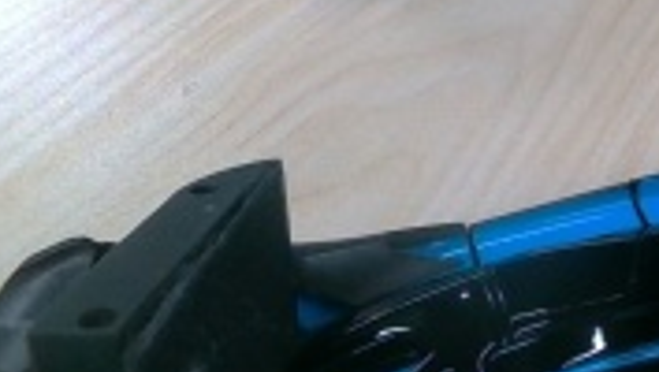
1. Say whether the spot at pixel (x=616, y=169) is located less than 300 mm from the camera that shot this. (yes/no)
yes
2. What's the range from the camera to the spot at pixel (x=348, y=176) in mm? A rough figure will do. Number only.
150
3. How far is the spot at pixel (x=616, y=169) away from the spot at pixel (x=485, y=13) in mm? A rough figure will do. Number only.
48
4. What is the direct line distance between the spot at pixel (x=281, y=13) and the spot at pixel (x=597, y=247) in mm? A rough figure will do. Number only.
98
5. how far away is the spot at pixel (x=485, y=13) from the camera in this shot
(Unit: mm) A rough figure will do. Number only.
170
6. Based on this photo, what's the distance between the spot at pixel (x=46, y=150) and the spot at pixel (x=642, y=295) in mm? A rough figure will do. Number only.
113
